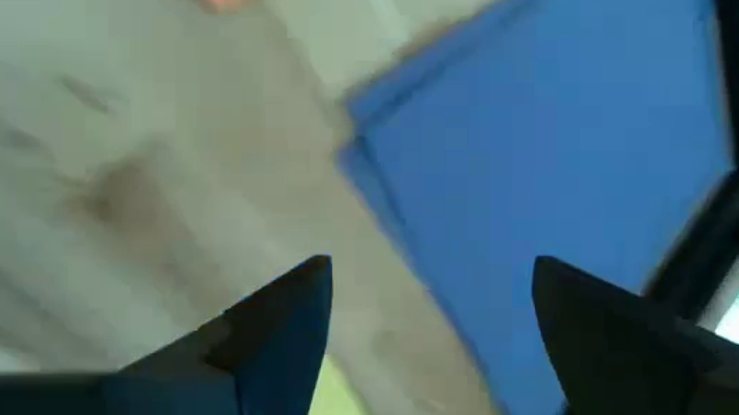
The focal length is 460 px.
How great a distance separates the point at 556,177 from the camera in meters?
0.26

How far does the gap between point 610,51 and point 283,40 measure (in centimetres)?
20.5

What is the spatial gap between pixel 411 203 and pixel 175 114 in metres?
0.10

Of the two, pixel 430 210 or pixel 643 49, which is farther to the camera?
pixel 643 49

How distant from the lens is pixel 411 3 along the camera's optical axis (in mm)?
191

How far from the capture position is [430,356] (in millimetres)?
232

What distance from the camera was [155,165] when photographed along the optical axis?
15.4 centimetres

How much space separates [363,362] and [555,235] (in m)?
0.14

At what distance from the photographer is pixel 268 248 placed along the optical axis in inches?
7.05

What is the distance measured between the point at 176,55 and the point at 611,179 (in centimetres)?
26.2

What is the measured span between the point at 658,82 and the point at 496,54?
0.16 meters

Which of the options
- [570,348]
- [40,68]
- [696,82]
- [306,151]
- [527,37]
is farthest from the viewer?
[696,82]

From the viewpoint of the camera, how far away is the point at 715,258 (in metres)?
0.39

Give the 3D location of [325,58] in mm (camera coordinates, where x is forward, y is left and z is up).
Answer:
(177, 17, 58)

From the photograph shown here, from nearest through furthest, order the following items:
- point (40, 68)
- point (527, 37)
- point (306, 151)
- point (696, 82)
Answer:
point (40, 68), point (306, 151), point (527, 37), point (696, 82)

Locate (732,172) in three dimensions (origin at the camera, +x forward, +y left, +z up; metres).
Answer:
(0.385, -0.326, 0.031)

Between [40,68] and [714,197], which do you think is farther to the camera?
[714,197]

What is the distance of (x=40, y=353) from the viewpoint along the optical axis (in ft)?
0.48

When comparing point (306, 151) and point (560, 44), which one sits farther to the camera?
point (560, 44)

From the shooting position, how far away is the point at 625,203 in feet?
1.00

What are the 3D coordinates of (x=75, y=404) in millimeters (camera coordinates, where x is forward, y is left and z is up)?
(35, 21, -14)

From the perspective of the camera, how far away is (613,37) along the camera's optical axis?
0.868ft

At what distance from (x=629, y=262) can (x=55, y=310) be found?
0.34m
